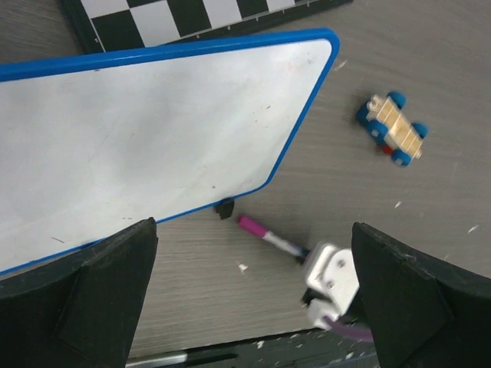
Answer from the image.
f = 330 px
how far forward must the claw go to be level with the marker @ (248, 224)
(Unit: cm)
13.8 cm
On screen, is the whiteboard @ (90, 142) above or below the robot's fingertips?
above
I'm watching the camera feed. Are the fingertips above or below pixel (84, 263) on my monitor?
above
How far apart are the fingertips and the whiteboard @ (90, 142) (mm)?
115 mm
